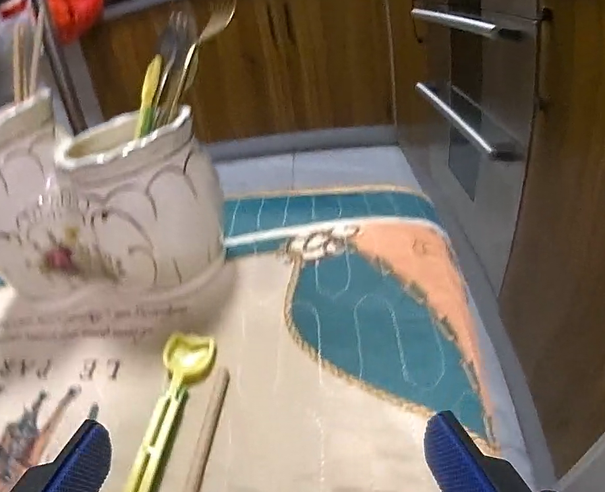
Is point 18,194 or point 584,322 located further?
point 584,322

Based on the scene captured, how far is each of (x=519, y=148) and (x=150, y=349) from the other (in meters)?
0.62

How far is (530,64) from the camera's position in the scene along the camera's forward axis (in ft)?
1.59

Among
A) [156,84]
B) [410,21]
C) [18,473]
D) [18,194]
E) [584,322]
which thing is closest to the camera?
[18,473]

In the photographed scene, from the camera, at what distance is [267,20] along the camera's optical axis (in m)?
1.36

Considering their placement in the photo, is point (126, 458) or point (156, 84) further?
point (156, 84)

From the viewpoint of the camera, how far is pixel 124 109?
1.53 metres

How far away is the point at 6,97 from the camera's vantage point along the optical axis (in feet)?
2.87

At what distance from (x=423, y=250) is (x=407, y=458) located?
13.2 cm

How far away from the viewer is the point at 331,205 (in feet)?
0.94

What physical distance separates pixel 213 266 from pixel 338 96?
4.741 ft

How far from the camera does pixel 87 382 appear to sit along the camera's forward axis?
18.4cm

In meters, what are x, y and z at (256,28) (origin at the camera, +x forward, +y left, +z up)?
(1.373, 0.155, 0.830)

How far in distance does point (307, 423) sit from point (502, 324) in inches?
26.75

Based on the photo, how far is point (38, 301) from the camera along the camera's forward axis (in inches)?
8.89

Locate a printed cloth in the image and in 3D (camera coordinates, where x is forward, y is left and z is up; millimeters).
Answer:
(335, 468), at (137, -14, -83)

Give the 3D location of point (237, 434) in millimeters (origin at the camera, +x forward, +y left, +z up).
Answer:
(154, 26, -78)

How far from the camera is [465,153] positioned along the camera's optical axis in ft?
2.79
